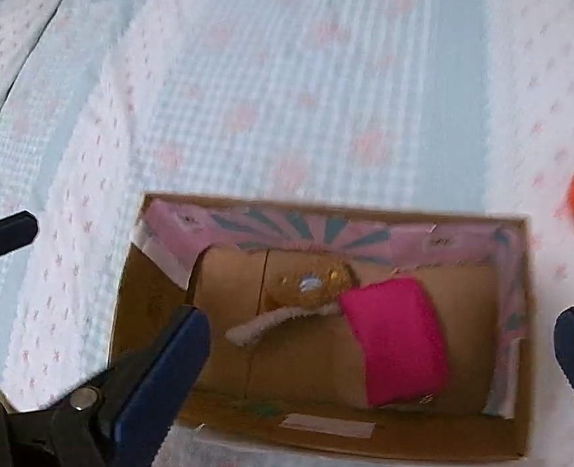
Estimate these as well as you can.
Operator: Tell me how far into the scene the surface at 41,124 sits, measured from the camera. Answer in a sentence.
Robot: The surface at 41,124 has a depth from the camera of 23.7 inches.
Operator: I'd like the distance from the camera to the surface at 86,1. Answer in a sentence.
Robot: The distance from the camera to the surface at 86,1 comes out to 27.6 inches.
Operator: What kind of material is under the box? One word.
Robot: Fabric
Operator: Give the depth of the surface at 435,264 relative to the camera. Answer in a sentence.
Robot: The surface at 435,264 appears at a camera distance of 12.7 inches.
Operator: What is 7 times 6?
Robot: It's 42
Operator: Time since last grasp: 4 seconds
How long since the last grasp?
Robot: It has been 4 seconds since the last grasp.
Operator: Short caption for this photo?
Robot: Open box holding soft items
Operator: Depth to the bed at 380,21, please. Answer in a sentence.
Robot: The estimated depth of the bed at 380,21 from the camera is 17.3 inches.
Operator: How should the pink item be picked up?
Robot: Pinch it gently from above
